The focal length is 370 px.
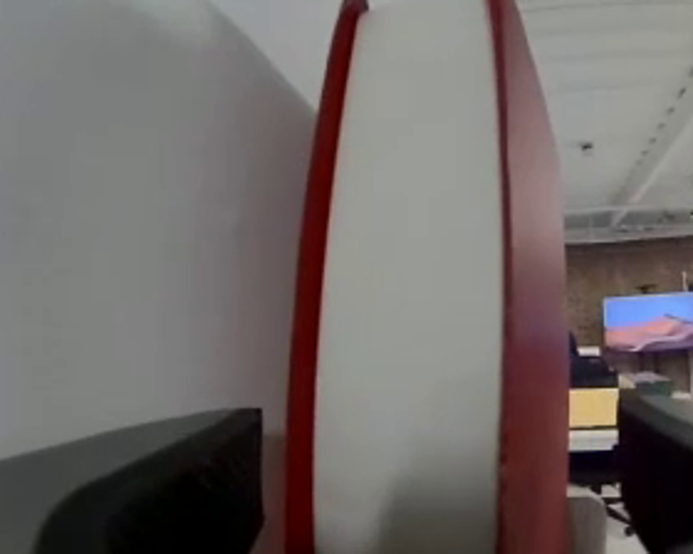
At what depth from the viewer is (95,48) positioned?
3.13 inches

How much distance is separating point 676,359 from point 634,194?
2.225 metres

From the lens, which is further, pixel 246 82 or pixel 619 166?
pixel 619 166

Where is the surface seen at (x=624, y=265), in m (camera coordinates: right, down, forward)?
(3.765, -0.064, 4.221)

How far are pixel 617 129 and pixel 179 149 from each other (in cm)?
314.9

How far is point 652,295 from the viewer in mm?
3697

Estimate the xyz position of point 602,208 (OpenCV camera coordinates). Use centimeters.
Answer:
(313.0, -79.1, 385.1)

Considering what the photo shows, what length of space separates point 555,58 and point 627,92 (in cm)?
64.1

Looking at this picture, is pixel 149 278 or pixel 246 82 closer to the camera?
pixel 149 278

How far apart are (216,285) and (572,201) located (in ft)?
15.621

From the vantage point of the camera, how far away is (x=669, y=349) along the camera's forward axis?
11.569 feet

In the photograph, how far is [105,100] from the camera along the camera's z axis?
0.280ft

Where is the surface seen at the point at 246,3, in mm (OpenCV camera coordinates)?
(-43, -102, 122)

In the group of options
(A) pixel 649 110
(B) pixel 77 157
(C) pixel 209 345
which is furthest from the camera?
(A) pixel 649 110

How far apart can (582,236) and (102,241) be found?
5.526 meters

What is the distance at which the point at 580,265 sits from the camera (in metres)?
4.564

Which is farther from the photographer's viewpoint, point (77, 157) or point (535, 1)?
point (535, 1)

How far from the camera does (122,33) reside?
8.5 cm

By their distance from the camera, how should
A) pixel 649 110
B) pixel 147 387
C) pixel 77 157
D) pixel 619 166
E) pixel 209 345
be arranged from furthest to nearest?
pixel 619 166 → pixel 649 110 → pixel 209 345 → pixel 147 387 → pixel 77 157

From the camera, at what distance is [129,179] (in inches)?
3.77

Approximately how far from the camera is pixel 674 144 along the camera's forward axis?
1.954 m

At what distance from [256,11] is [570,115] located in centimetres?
277.1

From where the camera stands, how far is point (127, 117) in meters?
0.092
